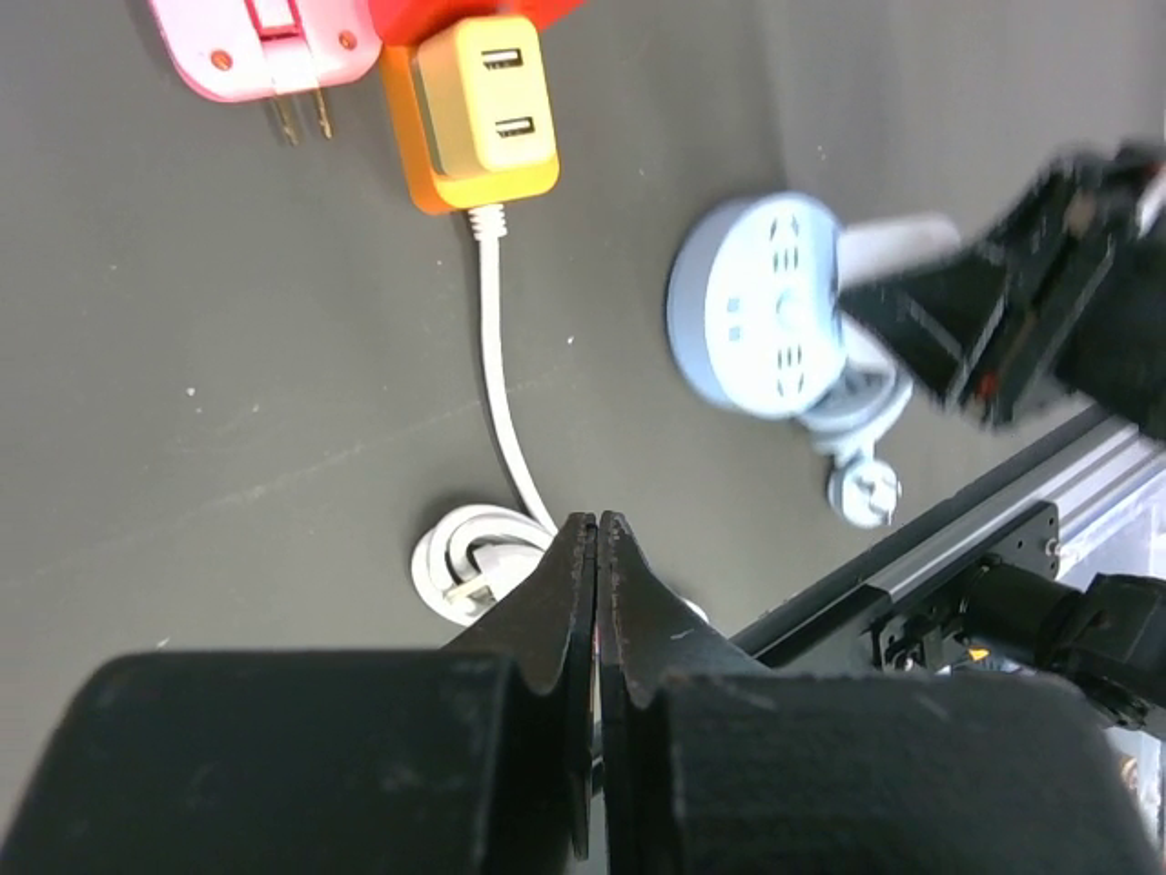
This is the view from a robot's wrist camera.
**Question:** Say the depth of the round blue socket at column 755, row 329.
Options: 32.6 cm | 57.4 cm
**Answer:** 32.6 cm

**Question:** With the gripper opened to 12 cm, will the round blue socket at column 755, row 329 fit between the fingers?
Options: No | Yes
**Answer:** Yes

